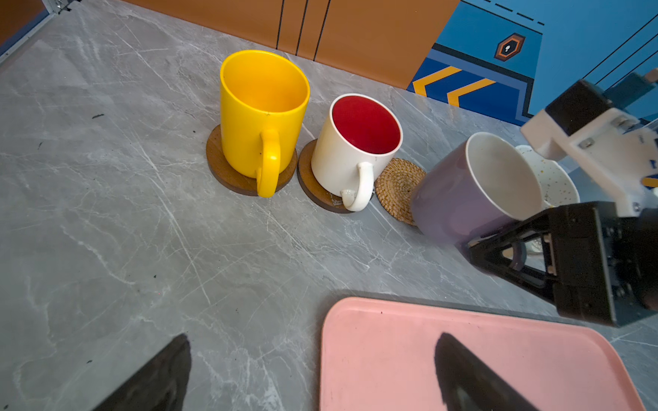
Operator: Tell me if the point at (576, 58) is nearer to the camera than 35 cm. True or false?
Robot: false
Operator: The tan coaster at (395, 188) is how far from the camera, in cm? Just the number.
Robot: 36.4
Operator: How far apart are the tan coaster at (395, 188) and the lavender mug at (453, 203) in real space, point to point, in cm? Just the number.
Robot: 11.8
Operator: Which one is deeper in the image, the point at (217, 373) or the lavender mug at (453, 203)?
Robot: lavender mug at (453, 203)
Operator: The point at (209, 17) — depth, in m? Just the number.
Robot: 0.427
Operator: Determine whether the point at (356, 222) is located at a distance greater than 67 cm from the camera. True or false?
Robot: false
